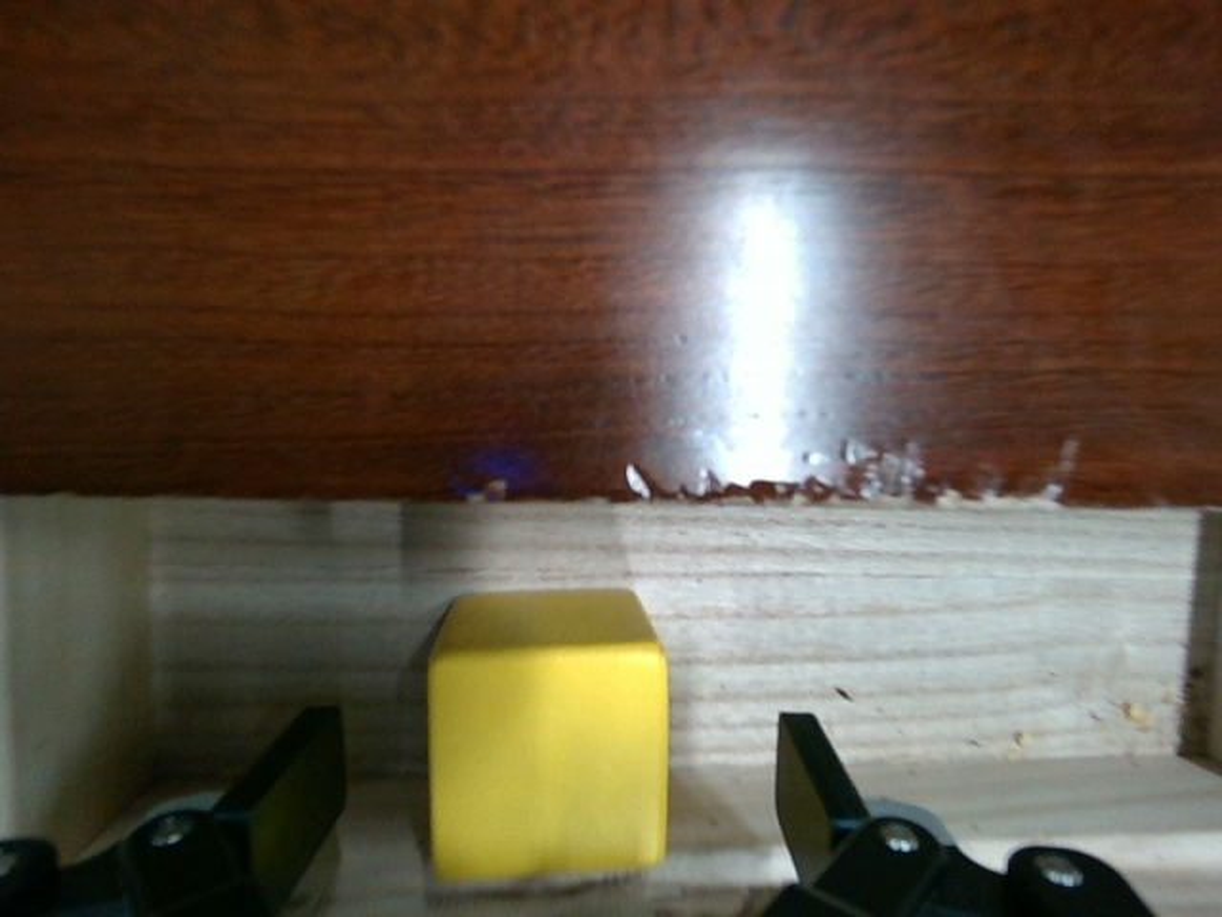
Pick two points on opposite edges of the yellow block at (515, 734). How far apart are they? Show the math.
Actual size ≈ 5.0 cm
Edges: (430, 737), (667, 730)
Apparent size = √((667 - 430)² + (737 - 730)²) = 237 px
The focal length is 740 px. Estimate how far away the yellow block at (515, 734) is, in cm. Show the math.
Depth = focal length × actual size / apparent size = 740 × 5.0 / 237 = 15.6 cm
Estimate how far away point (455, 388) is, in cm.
11.2
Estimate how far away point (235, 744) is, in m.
0.20
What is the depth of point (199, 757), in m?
0.20
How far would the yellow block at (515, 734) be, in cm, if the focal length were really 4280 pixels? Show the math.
Depth = focal length × actual size / apparent size = 4280 × 5.0 / 237 = 90.3 cm
